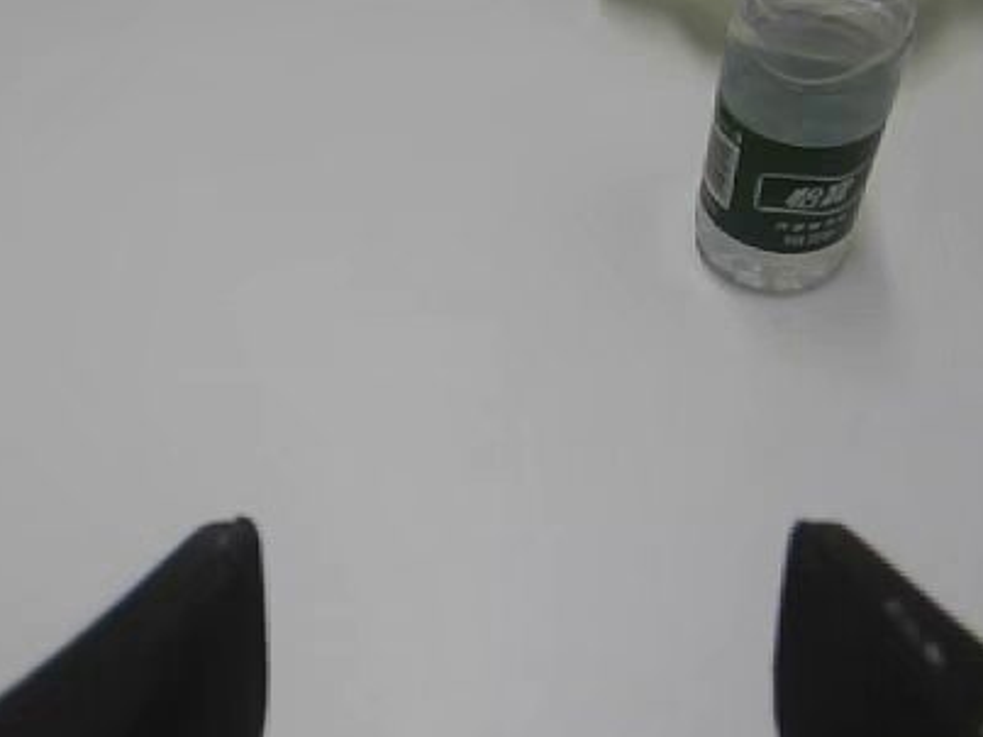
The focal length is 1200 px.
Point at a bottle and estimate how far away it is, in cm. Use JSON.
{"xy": [823, 13], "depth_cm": 36.3}
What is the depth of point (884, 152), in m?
0.50
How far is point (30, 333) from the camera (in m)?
0.44
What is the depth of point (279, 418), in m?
0.41
